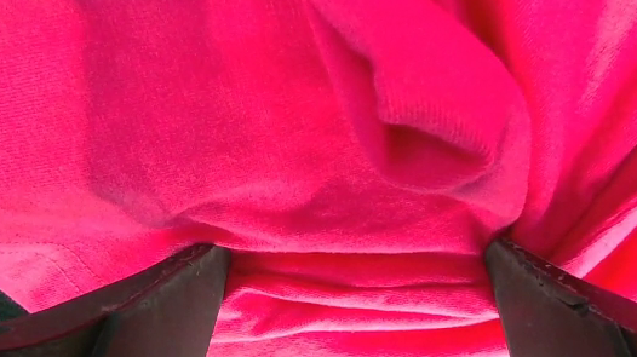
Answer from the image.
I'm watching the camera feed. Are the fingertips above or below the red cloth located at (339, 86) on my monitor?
below
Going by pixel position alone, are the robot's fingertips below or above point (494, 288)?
above
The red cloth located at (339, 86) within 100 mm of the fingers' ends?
yes
